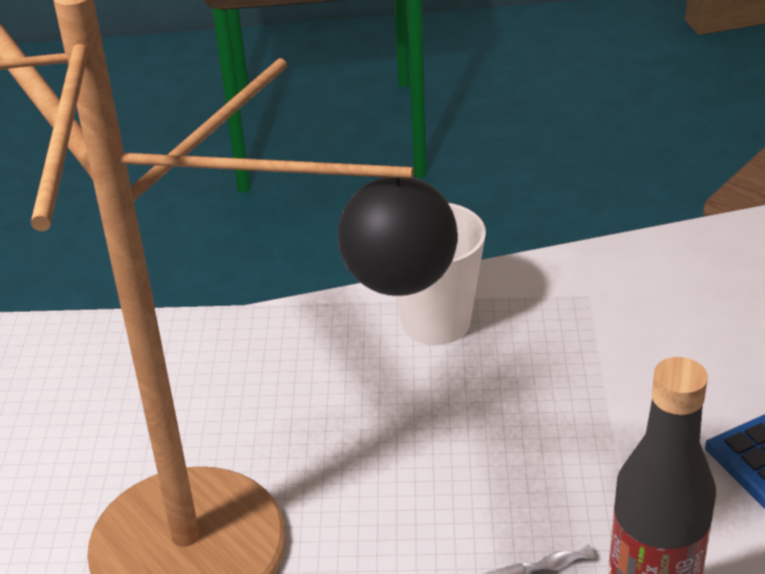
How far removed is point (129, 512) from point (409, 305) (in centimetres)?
28.5

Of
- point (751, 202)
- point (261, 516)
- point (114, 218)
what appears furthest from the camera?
point (751, 202)

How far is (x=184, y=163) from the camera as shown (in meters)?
0.74

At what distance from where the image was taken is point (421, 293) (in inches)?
42.92

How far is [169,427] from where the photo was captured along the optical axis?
34.84 inches

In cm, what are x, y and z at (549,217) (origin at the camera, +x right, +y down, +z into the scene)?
(34.2, -14.2, 274.2)

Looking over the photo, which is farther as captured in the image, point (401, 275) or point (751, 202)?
point (751, 202)

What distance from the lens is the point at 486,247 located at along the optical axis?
2.67 m

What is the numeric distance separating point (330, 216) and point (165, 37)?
911 millimetres

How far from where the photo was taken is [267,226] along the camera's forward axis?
276.2 centimetres

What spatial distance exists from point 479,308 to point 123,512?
14.24 inches

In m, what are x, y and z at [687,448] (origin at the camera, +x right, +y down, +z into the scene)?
(0.177, 0.093, 0.776)

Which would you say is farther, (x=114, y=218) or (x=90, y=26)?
(x=114, y=218)

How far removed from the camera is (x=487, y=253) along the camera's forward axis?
8.720 ft

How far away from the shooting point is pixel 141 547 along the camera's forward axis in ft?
3.15

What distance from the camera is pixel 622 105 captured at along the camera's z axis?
10.042ft

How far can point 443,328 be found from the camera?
3.674 feet

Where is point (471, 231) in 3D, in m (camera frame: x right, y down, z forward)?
(0.075, -0.047, 1.118)

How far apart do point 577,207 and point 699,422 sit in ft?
6.63

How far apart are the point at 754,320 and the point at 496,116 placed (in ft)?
6.41

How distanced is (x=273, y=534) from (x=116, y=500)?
4.94 inches

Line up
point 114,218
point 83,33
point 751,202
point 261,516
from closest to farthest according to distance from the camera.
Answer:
1. point 83,33
2. point 114,218
3. point 261,516
4. point 751,202
